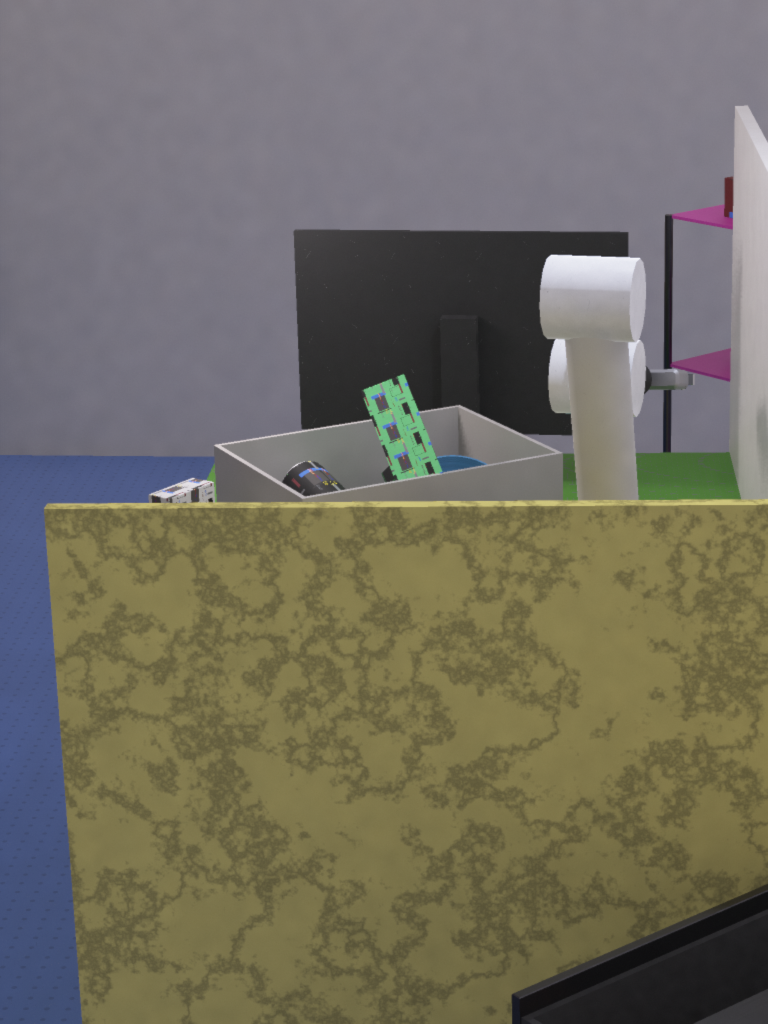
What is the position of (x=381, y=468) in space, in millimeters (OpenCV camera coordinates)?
(-4, -64, 3538)

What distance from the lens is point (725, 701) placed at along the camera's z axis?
8.804 feet

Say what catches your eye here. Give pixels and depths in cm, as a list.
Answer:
- monitor [431,320]: 367.1 cm

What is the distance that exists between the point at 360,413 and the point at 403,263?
0.823 ft

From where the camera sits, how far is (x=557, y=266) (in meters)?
2.851

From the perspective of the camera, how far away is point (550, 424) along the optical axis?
368.9cm

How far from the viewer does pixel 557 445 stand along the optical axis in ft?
20.870

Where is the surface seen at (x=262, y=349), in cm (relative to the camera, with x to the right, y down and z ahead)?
(-32.5, -43.4, 637.9)

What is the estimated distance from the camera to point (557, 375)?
10.194ft

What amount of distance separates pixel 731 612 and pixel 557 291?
0.455 metres

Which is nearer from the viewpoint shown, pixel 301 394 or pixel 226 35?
pixel 301 394

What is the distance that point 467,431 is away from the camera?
11.663 ft

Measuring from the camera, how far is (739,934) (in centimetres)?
253.7

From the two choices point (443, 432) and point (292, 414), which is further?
point (292, 414)

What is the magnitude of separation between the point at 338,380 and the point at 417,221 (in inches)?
100.75

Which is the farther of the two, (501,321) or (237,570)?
(501,321)

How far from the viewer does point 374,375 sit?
3.715 meters

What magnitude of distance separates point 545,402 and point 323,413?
35.1 centimetres
